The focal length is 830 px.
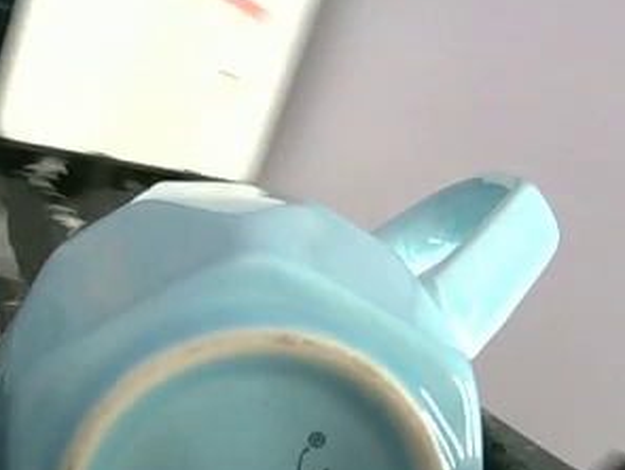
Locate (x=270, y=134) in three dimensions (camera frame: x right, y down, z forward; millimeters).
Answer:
(-48, -109, 918)

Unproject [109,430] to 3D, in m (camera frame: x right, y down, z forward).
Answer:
(-0.023, 0.022, 0.090)

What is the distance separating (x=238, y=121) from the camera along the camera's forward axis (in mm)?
848

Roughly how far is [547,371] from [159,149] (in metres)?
0.446

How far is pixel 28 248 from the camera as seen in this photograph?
0.576m

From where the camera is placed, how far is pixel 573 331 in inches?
33.19

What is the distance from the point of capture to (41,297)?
0.342 feet

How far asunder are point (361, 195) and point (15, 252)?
44.9 cm

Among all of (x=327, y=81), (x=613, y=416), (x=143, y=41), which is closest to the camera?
(x=143, y=41)

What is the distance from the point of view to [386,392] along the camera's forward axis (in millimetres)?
97

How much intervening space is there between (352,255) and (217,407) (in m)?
0.028

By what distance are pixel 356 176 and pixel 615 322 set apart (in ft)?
1.001

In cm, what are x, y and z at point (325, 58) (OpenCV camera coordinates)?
(1.2, -19.4, 94.0)

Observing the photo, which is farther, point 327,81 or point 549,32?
point 327,81

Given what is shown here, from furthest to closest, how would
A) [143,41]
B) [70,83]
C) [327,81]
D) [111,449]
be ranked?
[327,81], [143,41], [70,83], [111,449]

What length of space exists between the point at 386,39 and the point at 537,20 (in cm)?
15.4

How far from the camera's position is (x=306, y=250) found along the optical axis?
0.102 m

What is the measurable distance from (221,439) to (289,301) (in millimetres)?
18

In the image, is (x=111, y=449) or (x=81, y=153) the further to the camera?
(x=81, y=153)

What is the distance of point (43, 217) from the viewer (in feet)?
1.984

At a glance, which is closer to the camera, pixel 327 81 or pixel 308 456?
pixel 308 456

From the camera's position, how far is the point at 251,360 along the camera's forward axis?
0.093m

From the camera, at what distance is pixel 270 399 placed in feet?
0.312
